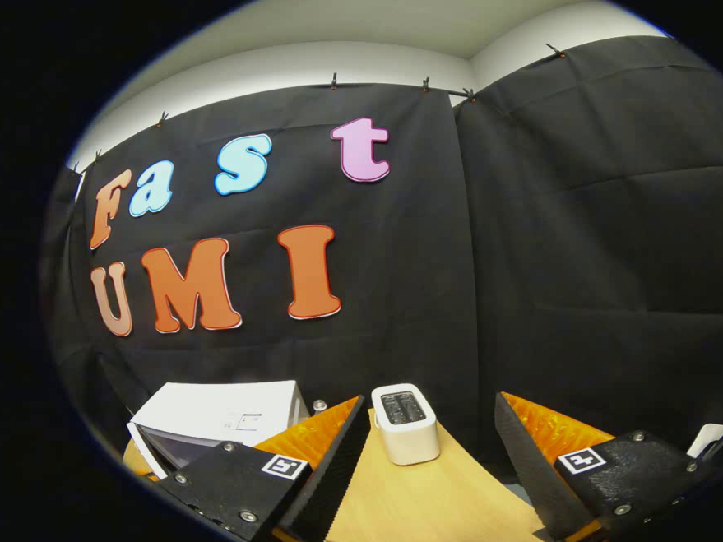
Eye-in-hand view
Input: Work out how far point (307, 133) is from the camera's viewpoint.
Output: ~75.0 centimetres
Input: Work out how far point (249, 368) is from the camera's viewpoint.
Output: ~75.7 centimetres
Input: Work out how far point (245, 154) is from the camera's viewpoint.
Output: ~71.8 centimetres
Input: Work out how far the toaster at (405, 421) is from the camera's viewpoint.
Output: ~47.4 centimetres
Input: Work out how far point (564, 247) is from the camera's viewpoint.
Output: ~55.5 centimetres
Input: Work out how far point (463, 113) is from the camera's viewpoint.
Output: ~87.3 centimetres
